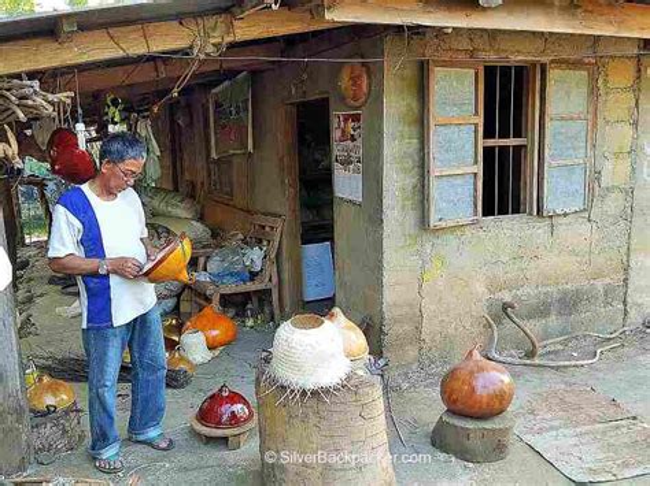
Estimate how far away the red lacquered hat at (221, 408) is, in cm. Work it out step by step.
Endpoints: (195, 413), (254, 413)
Actual span ≈ 36.6 cm
Apparent span = 254 − 195 = 59 px
Focal length ≈ 650 px
Distance from the camera = focal length × actual span ÷ apparent span = 650 × 36.6 ÷ 59 = 403.2 cm
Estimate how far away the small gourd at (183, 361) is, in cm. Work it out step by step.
Endpoints: (167, 365), (195, 365)
Actual span ≈ 23.5 cm
Apparent span = 195 − 167 = 28 px
Distance from the camera = focal length × actual span ÷ apparent span = 650 × 23.5 ÷ 28 = 545.5 cm
